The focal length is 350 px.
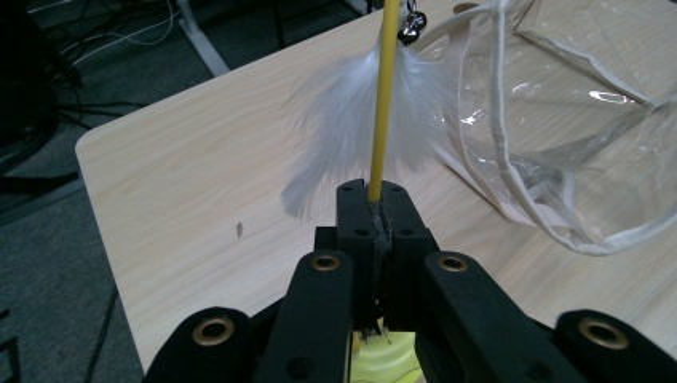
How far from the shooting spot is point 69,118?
1329 mm

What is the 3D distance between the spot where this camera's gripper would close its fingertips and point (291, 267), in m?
0.201

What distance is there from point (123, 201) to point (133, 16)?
1.827 m

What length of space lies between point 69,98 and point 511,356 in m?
1.789

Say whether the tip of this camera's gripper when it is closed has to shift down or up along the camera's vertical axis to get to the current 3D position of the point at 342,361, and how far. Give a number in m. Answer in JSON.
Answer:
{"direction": "down", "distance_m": 0.017}

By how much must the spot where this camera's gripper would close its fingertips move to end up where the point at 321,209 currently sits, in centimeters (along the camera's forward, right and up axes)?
(21.4, -2.6, -1.0)

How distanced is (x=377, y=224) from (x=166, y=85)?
1579 mm

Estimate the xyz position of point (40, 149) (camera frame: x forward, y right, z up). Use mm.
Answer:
(1245, -1079, 155)

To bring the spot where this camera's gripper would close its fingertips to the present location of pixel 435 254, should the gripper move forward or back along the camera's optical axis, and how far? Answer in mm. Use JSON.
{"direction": "back", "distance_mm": 36}

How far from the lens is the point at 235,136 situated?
386 mm

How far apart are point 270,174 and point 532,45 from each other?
1.269 ft

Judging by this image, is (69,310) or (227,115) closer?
(227,115)

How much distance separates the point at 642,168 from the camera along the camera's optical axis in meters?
0.344

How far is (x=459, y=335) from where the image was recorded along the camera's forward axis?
0.058 metres

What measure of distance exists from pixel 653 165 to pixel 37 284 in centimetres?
134.1

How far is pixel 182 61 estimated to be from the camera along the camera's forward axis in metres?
1.511

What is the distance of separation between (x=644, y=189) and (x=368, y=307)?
0.379 meters

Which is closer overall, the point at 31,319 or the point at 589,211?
the point at 589,211

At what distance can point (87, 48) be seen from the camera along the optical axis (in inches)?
62.47

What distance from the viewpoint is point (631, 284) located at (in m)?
0.282

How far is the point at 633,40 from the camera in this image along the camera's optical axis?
44.9 centimetres

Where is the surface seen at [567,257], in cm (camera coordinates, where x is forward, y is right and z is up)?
(29.7, 19.7, -5.7)

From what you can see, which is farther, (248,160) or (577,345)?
(248,160)

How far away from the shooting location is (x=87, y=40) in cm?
161.8

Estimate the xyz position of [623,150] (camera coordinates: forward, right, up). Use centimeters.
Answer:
(35.6, 29.5, 4.3)

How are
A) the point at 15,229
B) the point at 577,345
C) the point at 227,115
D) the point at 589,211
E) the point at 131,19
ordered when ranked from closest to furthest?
the point at 577,345 → the point at 589,211 → the point at 227,115 → the point at 15,229 → the point at 131,19

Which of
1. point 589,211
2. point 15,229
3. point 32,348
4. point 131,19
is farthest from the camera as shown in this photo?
point 131,19
